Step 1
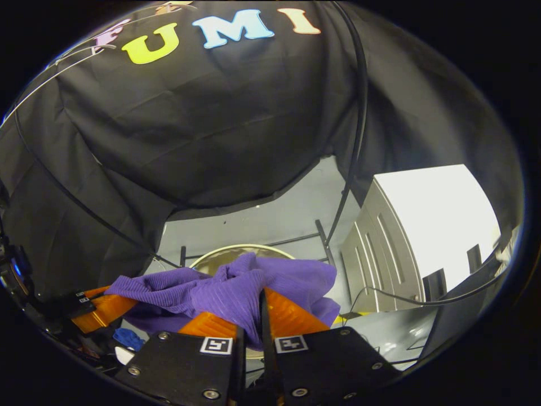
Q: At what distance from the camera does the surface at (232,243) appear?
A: 919 millimetres
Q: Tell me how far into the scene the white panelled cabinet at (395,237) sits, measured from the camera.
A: 327 millimetres
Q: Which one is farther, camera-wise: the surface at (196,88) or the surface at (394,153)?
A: the surface at (394,153)
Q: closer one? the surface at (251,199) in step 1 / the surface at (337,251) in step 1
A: the surface at (337,251) in step 1
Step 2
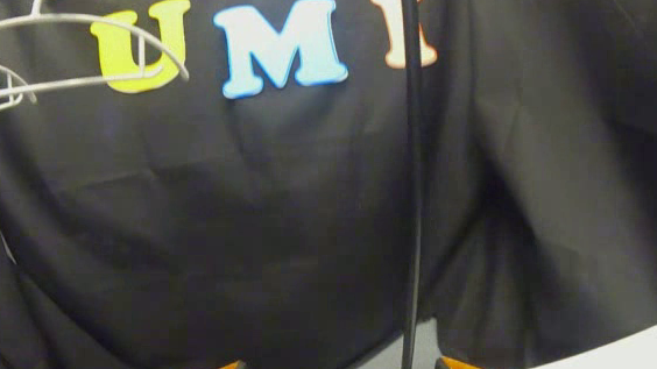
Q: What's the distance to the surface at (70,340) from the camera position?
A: 949 millimetres
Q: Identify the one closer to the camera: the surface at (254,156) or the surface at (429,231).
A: the surface at (254,156)
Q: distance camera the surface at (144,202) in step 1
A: 934 millimetres
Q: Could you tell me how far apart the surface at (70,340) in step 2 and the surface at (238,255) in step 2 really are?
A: 741 millimetres
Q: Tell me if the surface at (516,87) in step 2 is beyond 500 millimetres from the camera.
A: yes
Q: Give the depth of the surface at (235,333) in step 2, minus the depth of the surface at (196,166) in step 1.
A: 148 millimetres
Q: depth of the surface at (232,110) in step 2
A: 982 millimetres
